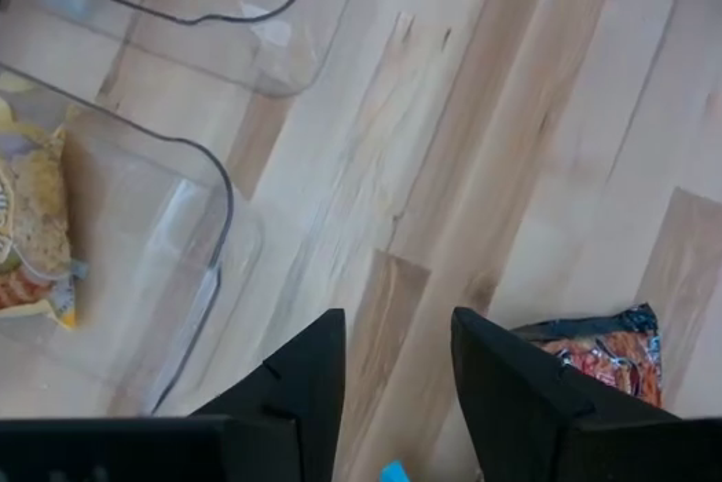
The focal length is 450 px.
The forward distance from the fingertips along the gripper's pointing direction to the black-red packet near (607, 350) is 13 cm.
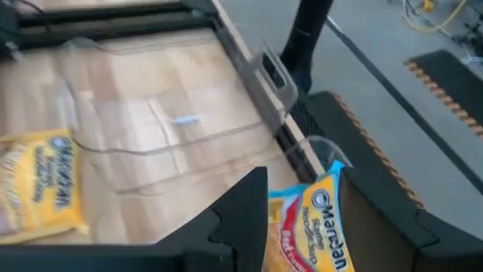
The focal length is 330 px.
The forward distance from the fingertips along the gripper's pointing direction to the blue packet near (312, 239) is 18 cm.
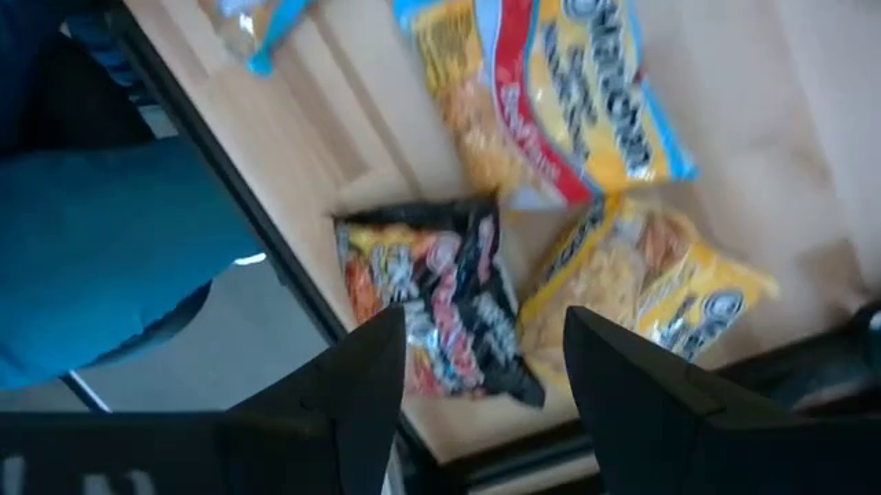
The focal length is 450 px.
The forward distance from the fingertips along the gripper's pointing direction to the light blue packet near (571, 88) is 12 cm.
